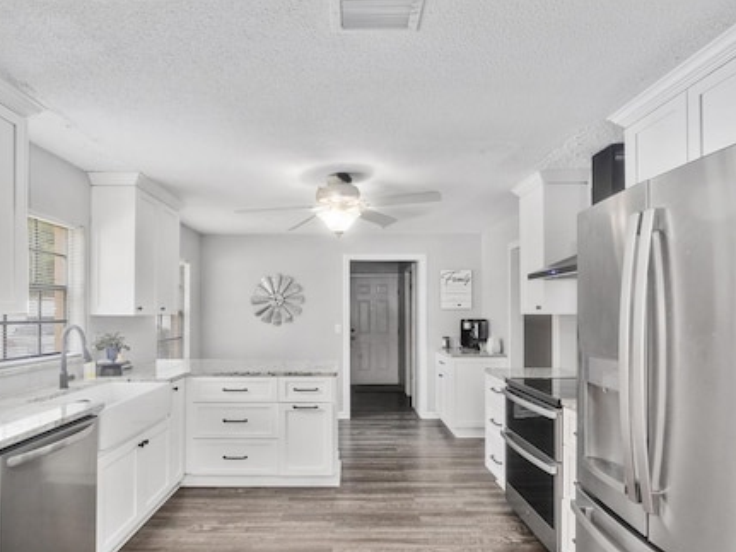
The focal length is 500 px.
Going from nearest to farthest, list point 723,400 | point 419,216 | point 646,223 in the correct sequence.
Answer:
point 723,400, point 646,223, point 419,216

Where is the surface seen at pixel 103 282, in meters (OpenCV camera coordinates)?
(-1.91, 0.05, 3.53)

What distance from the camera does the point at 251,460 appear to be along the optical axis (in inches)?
146

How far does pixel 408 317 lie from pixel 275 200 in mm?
4024

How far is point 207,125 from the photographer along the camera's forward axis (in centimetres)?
267

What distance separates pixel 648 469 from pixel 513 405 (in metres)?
1.89

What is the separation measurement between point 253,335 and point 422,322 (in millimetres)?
2159

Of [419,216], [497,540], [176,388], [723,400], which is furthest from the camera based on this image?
[419,216]

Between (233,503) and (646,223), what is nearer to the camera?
(646,223)

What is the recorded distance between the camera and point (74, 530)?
2.13m

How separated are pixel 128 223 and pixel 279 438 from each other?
194 cm

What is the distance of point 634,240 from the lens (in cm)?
149

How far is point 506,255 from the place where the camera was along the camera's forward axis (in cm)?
591

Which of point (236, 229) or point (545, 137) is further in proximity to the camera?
point (236, 229)

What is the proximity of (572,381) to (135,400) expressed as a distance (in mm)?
2705

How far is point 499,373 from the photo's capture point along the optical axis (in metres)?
3.88

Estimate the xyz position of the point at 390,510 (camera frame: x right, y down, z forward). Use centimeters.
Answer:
(14, 158, 331)

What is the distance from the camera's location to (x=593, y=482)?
1.78 metres

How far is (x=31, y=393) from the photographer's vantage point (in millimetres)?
2667

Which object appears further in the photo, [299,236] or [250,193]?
[299,236]

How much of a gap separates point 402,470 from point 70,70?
3579mm

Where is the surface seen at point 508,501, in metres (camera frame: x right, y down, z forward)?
(0.93, 1.52, 3.34)

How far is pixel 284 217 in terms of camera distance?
205 inches
